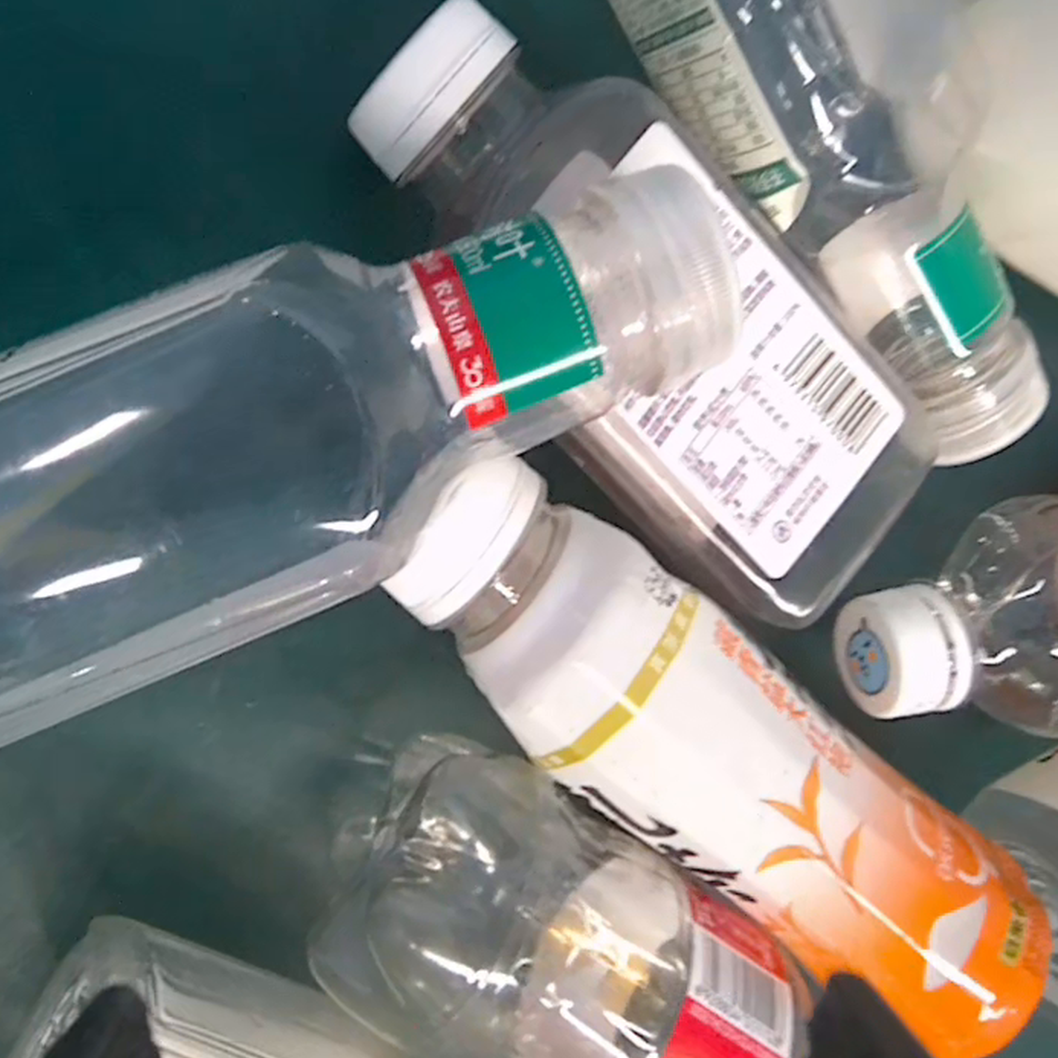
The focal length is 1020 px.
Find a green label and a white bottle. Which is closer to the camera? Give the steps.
Green label: pixel (959, 272), depth ≈ 25.4 cm
White bottle: pixel (643, 698), depth ≈ 21.5 cm
Depths: 21.5 < 25.4
Answer: white bottle
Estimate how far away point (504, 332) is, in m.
0.185
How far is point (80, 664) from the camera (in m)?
0.171
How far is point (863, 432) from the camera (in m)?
0.249
